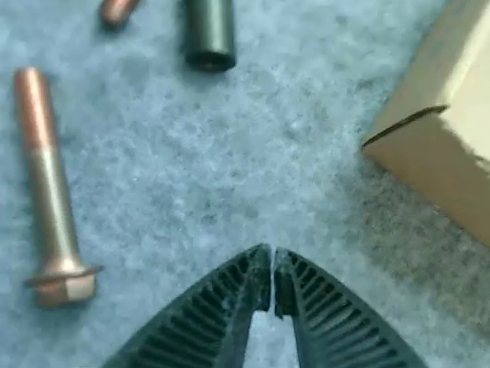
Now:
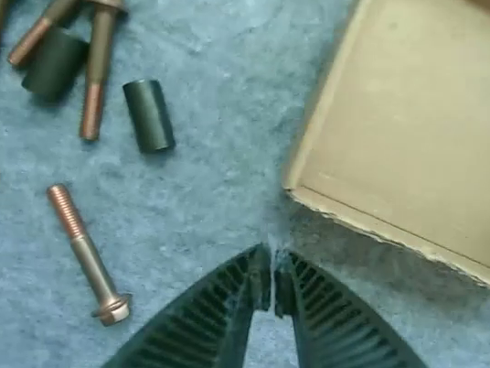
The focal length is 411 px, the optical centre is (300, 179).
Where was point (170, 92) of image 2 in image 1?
[240, 0]
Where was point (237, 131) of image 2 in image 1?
[316, 74]
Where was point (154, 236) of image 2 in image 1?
[165, 186]
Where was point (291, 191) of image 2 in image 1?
[443, 111]
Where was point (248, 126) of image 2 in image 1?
[330, 73]
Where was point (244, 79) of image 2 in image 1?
[335, 16]
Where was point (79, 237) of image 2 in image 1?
[42, 149]
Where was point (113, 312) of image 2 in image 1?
[68, 284]
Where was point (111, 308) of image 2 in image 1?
[67, 277]
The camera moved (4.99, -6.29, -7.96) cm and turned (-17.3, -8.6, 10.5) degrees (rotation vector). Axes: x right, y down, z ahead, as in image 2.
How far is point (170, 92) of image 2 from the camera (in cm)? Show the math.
Same point in image 1: (240, 0)
Lens distortion: small
Without the rotation = (240, 0) rotated by (17.3, 8.6, -10.5) degrees = (246, -158)
Parallax in y = -158 − 92 = -250 px
Pixels from centre = -158 − 179 = -337 px
Depth = (focal length × move down − pixels from centre × move ahead) / parallax = (411 × (-6.29) − (-337) × (-7.96)) / (-250) = (-2585.19 − 2682.52) / (-250) = -5267.71 / (-250) = 21.1 cm
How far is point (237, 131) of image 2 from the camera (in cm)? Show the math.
Same point in image 1: (316, 74)
Lens distortion: small
Without the rotation = (316, 74) rotated by (17.3, 8.6, -10.5) degrees = (350, -84)
Parallax in y = -84 − 131 = -215 px
Pixels from centre = -84 − 179 = -263 px
Depth = (focal length × move down − pixels from centre × move ahead) / parallax = (411 × (-6.29) − (-263) × (-7.96)) / (-215) = (-2585.19 − 2093.48) / (-215) = -4678.67 / (-215) = 21.8 cm
